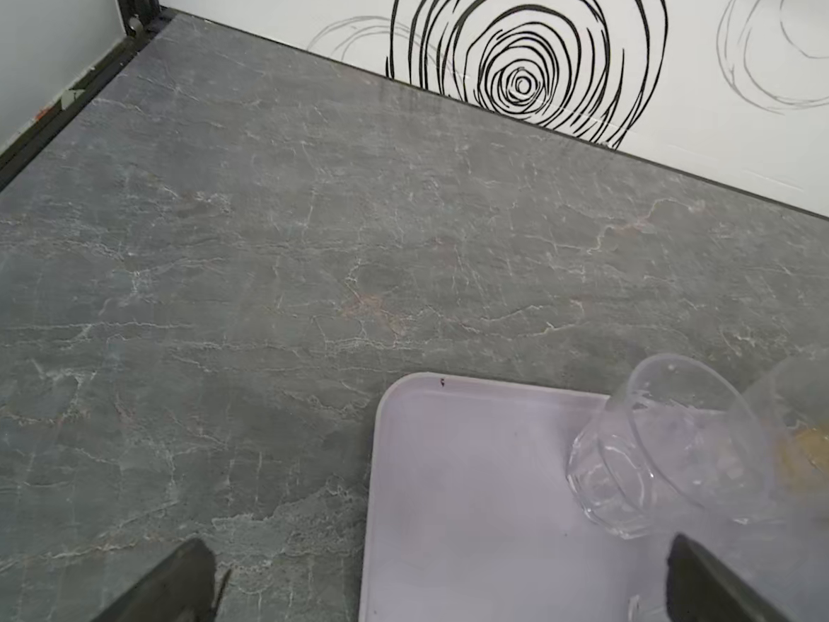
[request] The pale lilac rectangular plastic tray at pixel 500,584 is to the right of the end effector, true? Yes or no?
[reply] yes
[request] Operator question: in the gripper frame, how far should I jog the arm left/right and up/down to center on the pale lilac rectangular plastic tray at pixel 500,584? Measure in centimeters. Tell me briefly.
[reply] Go 3 centimeters right and 17 centimeters down.
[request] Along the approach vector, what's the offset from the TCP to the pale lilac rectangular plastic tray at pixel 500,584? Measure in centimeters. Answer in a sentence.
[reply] Counting only the direction the gripper points, the pale lilac rectangular plastic tray at pixel 500,584 is ahead of the jaw tips by 11 centimeters.
